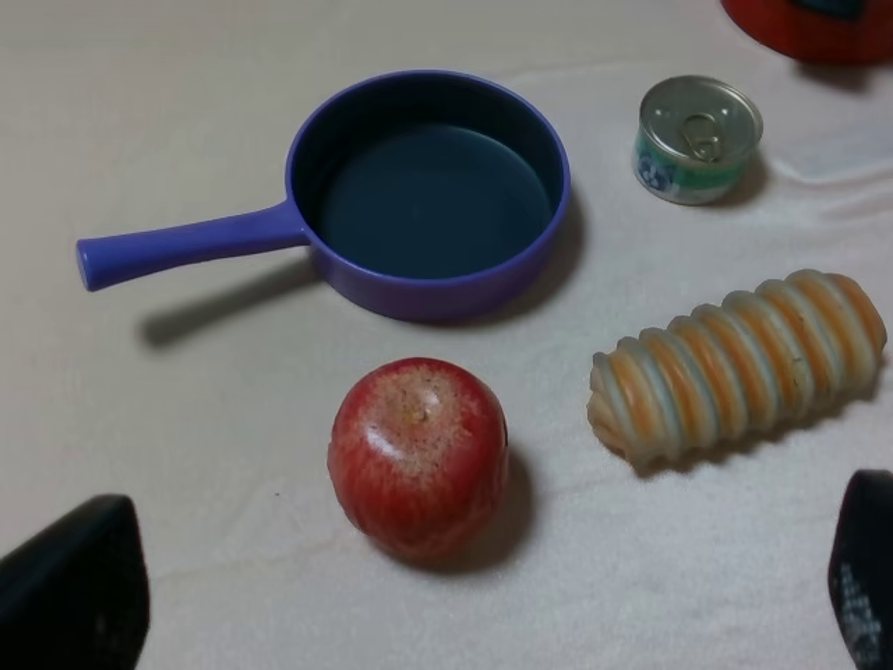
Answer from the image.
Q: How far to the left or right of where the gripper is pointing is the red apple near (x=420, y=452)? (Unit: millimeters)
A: Left: 15 mm
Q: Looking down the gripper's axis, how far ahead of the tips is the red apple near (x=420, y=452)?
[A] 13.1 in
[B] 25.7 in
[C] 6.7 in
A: C
